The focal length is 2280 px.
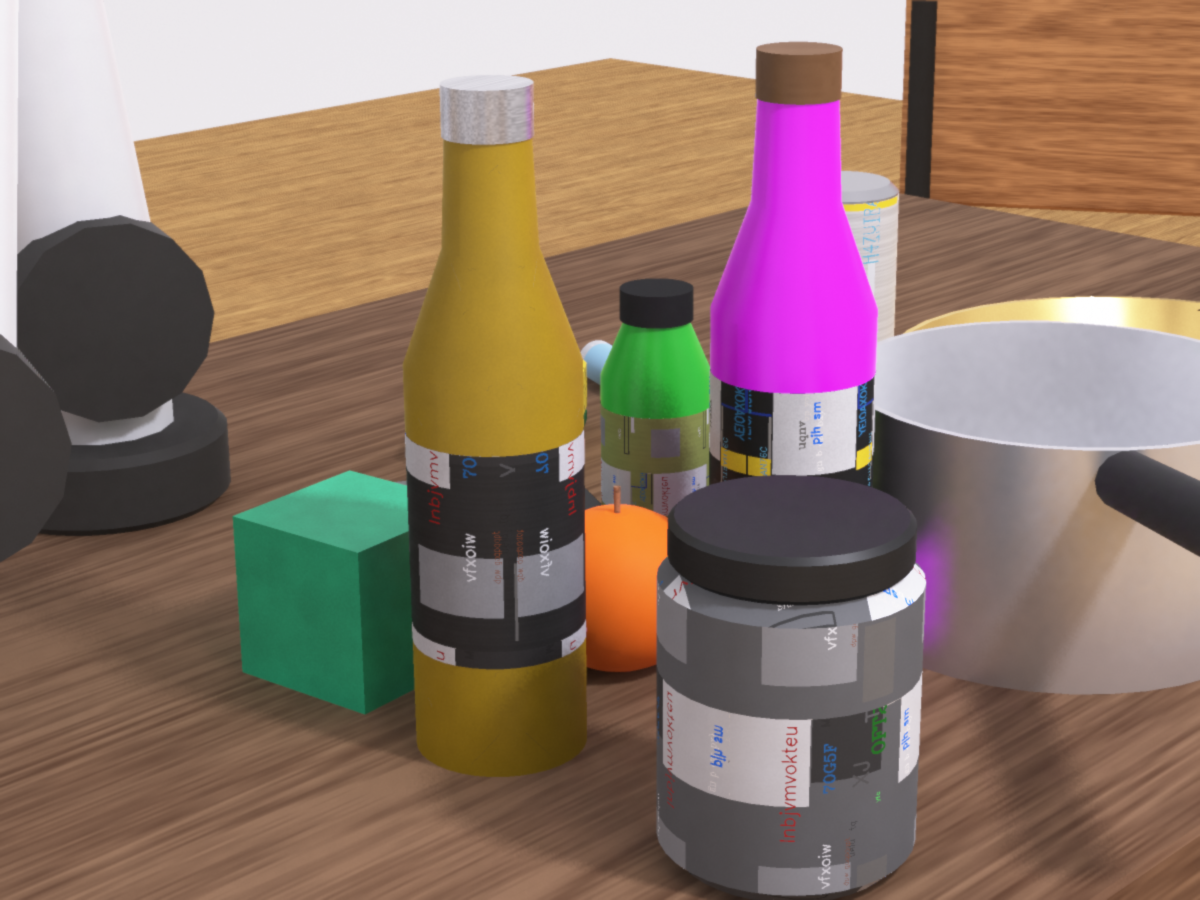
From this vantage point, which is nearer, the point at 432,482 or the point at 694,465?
the point at 432,482

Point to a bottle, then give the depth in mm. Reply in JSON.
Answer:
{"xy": [495, 462], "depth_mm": 736}

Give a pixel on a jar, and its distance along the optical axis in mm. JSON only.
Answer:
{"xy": [788, 686], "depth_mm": 663}

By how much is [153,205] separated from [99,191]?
4.402 metres

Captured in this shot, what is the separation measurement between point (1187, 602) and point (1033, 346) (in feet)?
0.552

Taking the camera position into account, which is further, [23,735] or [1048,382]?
[1048,382]

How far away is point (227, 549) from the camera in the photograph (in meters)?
0.977

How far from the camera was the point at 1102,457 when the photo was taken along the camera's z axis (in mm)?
800

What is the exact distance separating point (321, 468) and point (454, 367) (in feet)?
1.171

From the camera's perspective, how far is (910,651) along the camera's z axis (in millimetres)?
679

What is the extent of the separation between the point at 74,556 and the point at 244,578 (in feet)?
0.522

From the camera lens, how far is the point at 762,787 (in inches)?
26.55

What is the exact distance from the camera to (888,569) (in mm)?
666

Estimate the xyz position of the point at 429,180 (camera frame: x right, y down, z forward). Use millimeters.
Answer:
(-412, -652, 5507)

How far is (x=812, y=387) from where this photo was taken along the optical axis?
797 mm

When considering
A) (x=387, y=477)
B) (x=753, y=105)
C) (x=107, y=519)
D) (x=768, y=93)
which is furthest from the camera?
(x=753, y=105)

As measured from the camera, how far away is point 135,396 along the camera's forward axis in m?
0.987

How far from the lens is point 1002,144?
8.141ft

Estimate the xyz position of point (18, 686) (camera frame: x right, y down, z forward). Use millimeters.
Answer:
(-216, 88, 845)
